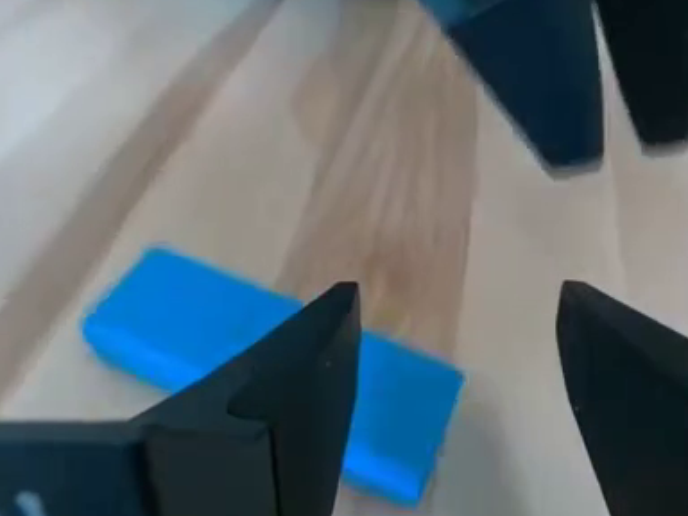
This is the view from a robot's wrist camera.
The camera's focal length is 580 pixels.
Q: Sideways move to line up with the flat blue bar near x=206, y=325, please. No need to be exact. Say it as you would aloud.
A: Five centimetres to the left
